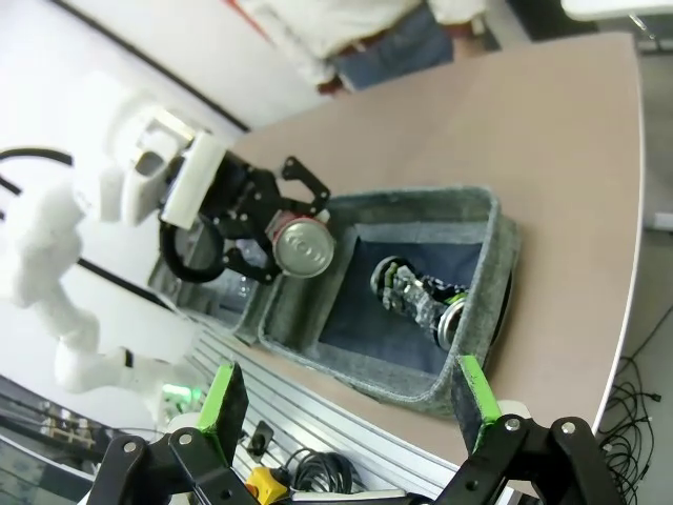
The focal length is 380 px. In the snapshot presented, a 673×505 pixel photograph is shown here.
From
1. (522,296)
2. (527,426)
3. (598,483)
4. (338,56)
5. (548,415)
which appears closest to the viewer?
(598,483)

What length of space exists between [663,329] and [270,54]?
1833 millimetres

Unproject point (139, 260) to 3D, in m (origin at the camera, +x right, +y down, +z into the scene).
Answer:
(-0.826, 0.001, 1.460)

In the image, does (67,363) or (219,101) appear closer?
(67,363)

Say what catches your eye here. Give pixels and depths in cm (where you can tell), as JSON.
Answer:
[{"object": "black can", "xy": [419, 295], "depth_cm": 39.3}, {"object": "red can", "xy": [304, 249]}]

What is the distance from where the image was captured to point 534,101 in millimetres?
444

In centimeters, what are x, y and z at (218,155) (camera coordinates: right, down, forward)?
(-9.4, -8.3, 28.5)

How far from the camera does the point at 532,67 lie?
0.47 m

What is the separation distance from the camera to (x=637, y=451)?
692mm

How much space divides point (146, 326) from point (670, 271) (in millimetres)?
1938

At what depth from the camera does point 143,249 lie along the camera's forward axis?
4.837ft

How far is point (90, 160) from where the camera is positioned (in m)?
0.32

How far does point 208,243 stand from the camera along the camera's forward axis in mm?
787

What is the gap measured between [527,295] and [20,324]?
1.84 metres

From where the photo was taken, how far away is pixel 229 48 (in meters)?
1.54

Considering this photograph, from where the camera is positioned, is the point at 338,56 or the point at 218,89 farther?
the point at 218,89

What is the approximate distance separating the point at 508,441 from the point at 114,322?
168.4 centimetres

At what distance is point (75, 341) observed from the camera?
0.78 m
